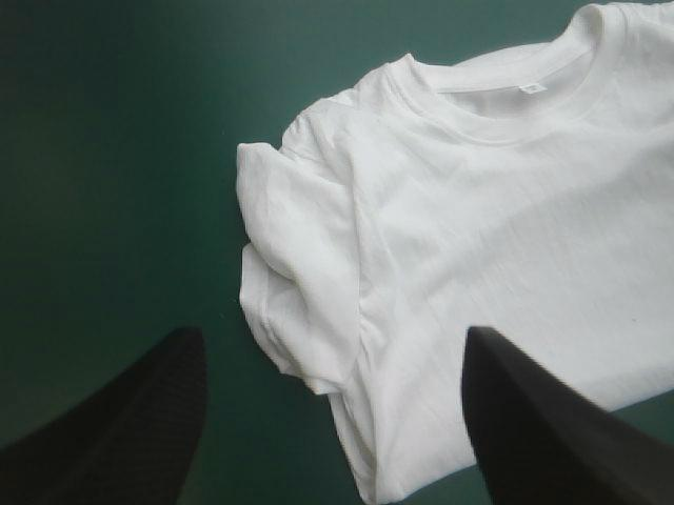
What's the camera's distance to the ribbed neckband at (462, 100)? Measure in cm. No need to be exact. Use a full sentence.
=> The ribbed neckband at (462, 100) is at a depth of 41 cm.
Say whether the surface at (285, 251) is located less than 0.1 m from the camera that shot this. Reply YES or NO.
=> NO
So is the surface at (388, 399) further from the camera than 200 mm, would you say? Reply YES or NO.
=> YES
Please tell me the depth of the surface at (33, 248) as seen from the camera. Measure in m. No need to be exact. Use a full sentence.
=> Looking through the camera, the surface at (33, 248) is about 0.38 m away.
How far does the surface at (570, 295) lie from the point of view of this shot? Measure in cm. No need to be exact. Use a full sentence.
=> Seen from the camera, the surface at (570, 295) lies at a depth of 38 cm.
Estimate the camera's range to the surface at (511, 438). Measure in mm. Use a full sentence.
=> The estimated depth of the surface at (511, 438) from the camera is 93 mm.
